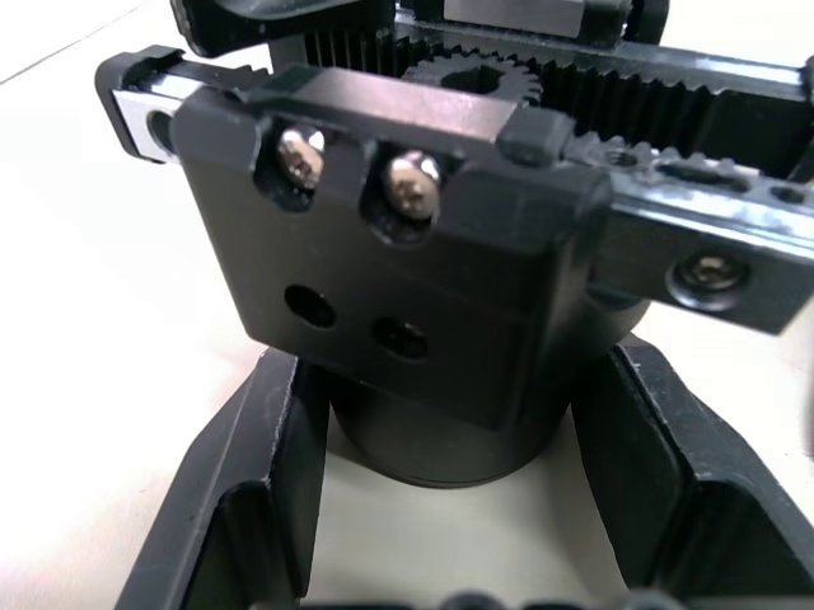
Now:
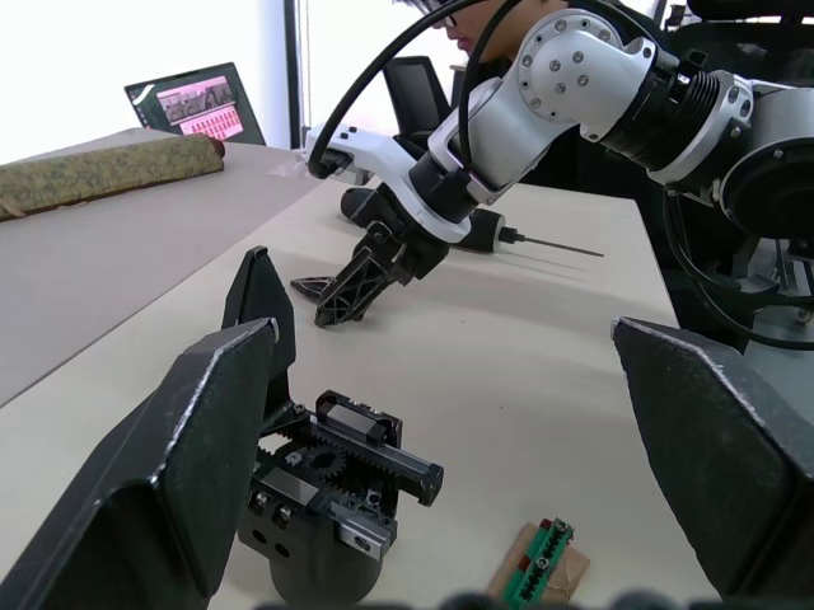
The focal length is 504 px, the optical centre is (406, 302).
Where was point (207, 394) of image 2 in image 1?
on the gripper
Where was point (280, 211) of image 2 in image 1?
out of view
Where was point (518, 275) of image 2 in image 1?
out of view
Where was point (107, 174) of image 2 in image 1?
out of view
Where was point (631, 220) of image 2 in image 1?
out of view
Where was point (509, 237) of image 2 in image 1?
out of view
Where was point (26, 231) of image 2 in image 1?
out of view
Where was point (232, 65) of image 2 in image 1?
out of view
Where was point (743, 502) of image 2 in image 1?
on the gripper
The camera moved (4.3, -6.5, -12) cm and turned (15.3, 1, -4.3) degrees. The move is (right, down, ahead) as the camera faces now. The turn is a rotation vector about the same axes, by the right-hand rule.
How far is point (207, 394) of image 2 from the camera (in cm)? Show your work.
Same point in image 1: it moves with the camera, so can't triangulate
Depth by eye ≈ 6.9 cm
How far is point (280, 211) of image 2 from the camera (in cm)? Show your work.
Same point in image 1: out of view, so can't triangulate
Depth by eye ≈ 55.6 cm
